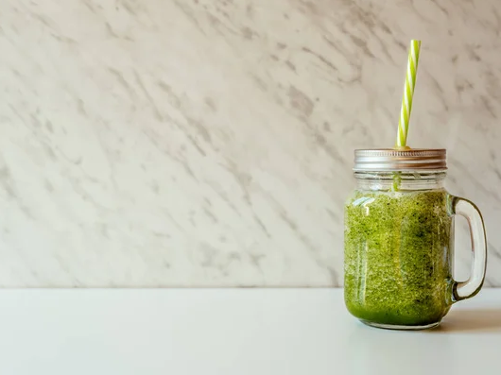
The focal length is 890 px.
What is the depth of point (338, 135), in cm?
80.8
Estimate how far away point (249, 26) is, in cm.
80.4
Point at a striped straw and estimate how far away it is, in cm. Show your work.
Location: (408, 93)
Opposite edges: (400, 145), (416, 41)
Apparent size = √((416 − 400)² + (145 − 41)²) = 105 px
Actual size ≈ 8.1 cm
Distance from the camera = focal length × actual size / apparent size = 890 × 8.1 / 105 = 68.7 cm
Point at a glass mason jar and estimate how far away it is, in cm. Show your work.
Location: (406, 241)
Opposite edges: (401, 150), (410, 328)
Apparent size = √((410 − 401)² + (328 − 150)²) = 178 px
Actual size ≈ 13.4 cm
Distance from the camera = focal length × actual size / apparent size = 890 × 13.4 / 178 = 67.0 cm
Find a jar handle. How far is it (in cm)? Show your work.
Location: (475, 249)
Opposite edges: (470, 201), (472, 296)
Apparent size = √((472 − 470)² + (296 − 201)²) = 95 px
Actual size ≈ 7.4 cm
Distance from the camera = focal length × actual size / apparent size = 890 × 7.4 / 95 = 69.3 cm
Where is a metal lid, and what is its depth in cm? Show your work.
Location: (399, 160)
Opposite edges: (354, 160), (445, 159)
Apparent size = √((445 − 354)² + (160 − 159)²) = 91 px
Actual size ≈ 6.8 cm
Distance from the camera = focal length × actual size / apparent size = 890 × 6.8 / 91 = 66.5 cm
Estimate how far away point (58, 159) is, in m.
0.817
